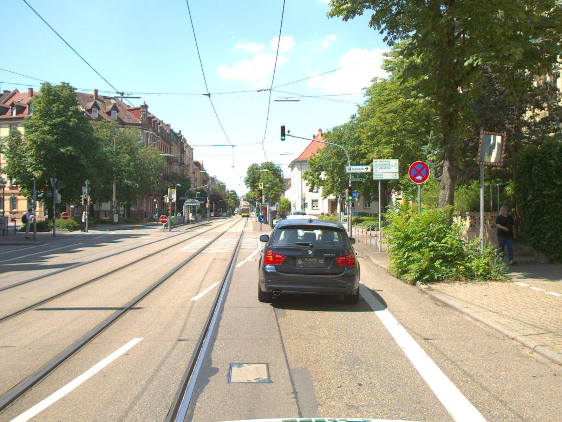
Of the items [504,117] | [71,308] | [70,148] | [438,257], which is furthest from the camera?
[70,148]

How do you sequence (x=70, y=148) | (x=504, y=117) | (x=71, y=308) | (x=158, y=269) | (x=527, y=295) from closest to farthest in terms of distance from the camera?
(x=71, y=308) → (x=527, y=295) → (x=158, y=269) → (x=504, y=117) → (x=70, y=148)

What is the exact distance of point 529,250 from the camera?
1843cm

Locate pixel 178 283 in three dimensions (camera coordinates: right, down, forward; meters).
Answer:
(-2.22, 1.50, 12.37)

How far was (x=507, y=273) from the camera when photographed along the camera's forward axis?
1369cm

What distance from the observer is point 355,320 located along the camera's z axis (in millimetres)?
8404

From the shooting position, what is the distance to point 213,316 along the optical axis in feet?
27.7

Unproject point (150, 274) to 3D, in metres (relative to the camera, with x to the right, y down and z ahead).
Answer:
(-3.28, 1.51, 14.32)

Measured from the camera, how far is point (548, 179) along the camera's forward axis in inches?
596

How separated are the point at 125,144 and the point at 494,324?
239 feet

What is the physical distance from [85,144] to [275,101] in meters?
25.6

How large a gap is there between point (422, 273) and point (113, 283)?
7007mm

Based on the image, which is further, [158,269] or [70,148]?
[70,148]

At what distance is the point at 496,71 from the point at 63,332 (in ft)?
39.4

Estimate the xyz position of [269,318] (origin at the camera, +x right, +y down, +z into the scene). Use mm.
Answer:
(-161, 1504, 8340)

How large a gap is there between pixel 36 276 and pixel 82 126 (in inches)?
1791

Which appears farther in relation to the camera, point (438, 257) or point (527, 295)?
point (438, 257)

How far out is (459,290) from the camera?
465 inches

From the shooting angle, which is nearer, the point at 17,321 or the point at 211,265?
the point at 17,321

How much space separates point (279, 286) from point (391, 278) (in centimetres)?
613

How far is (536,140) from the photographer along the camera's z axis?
61.6 ft

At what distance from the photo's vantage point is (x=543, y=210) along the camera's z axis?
15.3 metres

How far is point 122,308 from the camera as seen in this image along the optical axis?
9.22m
